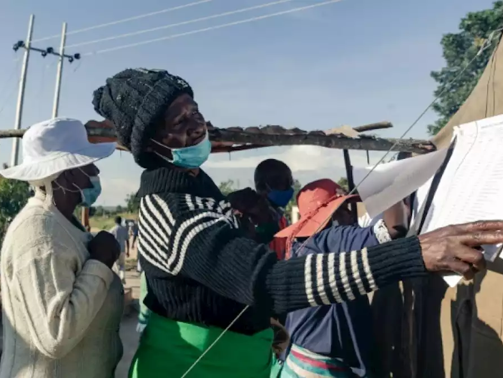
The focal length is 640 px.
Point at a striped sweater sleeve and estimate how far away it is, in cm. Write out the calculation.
Pixel: (255, 265)
Endpoints: (140, 234), (423, 274)
Apparent span = sqrt((423 - 140)^2 + (274 - 234)^2) = 286 px
True span: about 58.7 cm
Depth = focal length * true span / apparent span = 640 * 58.7 / 286 = 131.4 cm
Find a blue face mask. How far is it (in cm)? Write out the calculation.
Pixel: (189, 154)
Endpoints: (158, 156), (211, 149)
Apparent span = sqrt((211 - 158)^2 + (156 - 149)^2) = 53 px
True span: about 13.6 cm
Depth = focal length * true span / apparent span = 640 * 13.6 / 53 = 164.2 cm
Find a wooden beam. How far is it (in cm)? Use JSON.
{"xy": [255, 138], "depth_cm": 232.3}
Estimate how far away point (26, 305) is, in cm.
161.8
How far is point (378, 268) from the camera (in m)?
1.210
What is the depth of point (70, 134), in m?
1.906
